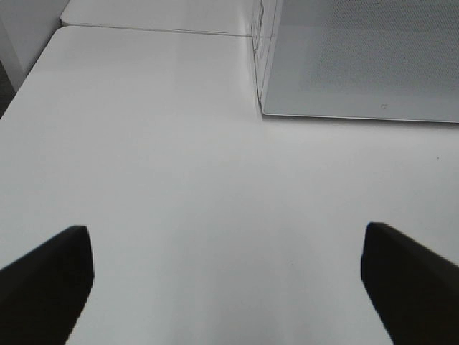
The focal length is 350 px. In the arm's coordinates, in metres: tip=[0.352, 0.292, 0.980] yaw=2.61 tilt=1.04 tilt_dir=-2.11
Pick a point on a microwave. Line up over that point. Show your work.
Microwave: at (358, 58)
Where the gripper would land: below the image
Gap right in the image ≈ 0.168 m
Gap up in the image ≈ 0.316 m
Image right, in the arm's axes = (cos(yaw), sin(yaw)) = (cos(2.61), sin(2.61)) = (-0.862, 0.507)
Image up, in the arm's axes = (-sin(yaw), cos(yaw)) = (-0.507, -0.862)
Move = gap right × image right + gap up × image up = 0.168 × (-0.862, 0.507) + 0.316 × (-0.507, -0.862) = (-0.305, -0.187) m
Target = tip + move = (0.352, 0.292) + (-0.305, -0.187) = (0.047, 0.105) m
Length of the move = √((-0.305)² + (-0.187)²) = 0.358 m
Lined up before moving (within 0.02 m)? 0.358 ≥ 0.02, so no
